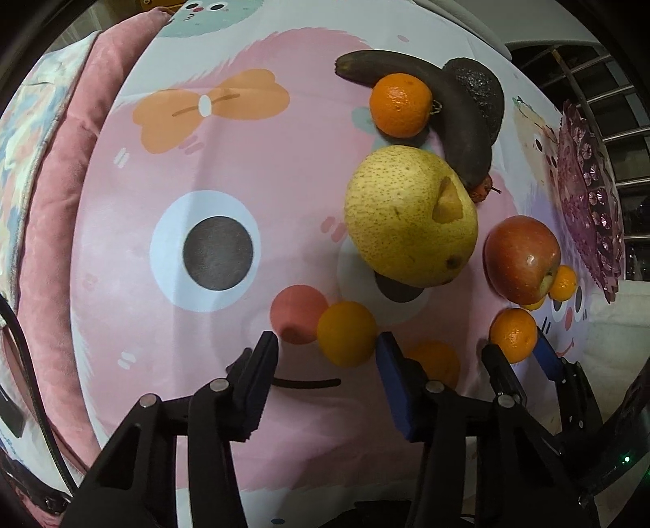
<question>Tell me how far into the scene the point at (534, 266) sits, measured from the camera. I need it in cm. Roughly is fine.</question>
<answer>Estimated at 12 cm.</answer>
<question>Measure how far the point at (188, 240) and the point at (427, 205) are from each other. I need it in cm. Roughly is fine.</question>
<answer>It's about 12 cm.</answer>
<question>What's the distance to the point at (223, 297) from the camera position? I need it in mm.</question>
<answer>About 131 mm from the camera.</answer>
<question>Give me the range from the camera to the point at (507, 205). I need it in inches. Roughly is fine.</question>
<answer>7 in, roughly.</answer>
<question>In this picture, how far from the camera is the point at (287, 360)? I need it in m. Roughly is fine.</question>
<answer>It's roughly 0.14 m from the lens.</answer>
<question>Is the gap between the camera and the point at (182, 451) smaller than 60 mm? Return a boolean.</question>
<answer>false</answer>
